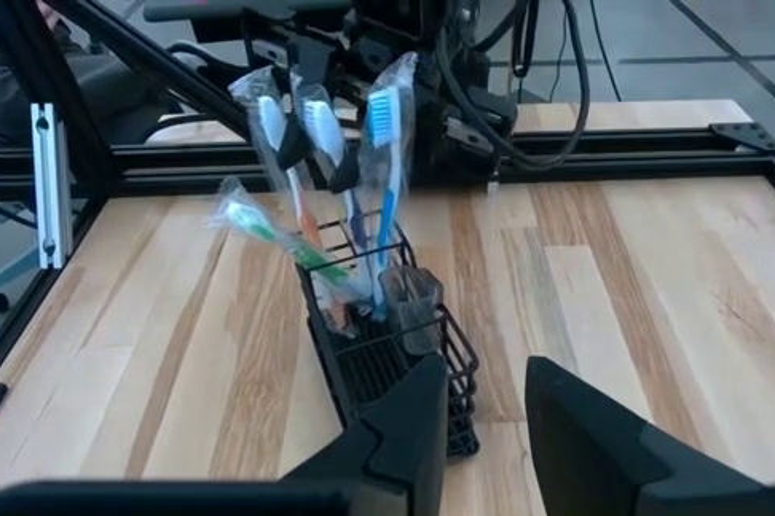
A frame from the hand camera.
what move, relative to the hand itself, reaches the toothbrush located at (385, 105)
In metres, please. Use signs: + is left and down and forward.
(+0.040, -0.050, +0.210)
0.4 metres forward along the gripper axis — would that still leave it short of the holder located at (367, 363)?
No.
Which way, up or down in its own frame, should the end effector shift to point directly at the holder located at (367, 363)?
down
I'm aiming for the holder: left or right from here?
left
